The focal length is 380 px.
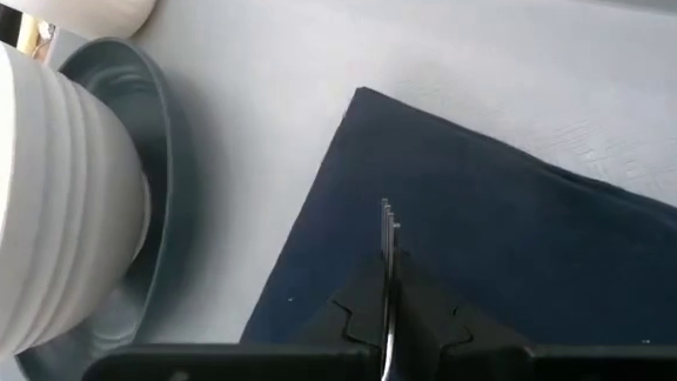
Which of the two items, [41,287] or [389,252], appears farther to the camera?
[41,287]

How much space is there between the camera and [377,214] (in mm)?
126

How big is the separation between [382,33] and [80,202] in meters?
0.135

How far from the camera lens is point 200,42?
0.217 meters

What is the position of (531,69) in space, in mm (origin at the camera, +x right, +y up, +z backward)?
(58, 36, -113)

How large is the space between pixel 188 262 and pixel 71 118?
8.2 cm

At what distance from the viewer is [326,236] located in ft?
0.451

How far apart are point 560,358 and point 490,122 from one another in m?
0.094

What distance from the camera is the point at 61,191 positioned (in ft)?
0.477

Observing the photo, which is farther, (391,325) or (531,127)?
(531,127)

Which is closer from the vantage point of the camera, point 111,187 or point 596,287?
point 596,287

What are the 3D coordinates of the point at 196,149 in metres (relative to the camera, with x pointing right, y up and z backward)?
(-0.075, 0.021, -0.204)

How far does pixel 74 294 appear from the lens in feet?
0.511

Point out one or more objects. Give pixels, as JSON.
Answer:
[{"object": "tines", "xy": [387, 222]}]

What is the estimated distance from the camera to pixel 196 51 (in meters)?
0.217

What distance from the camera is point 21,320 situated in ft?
0.475

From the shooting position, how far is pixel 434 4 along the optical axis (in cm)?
13.6
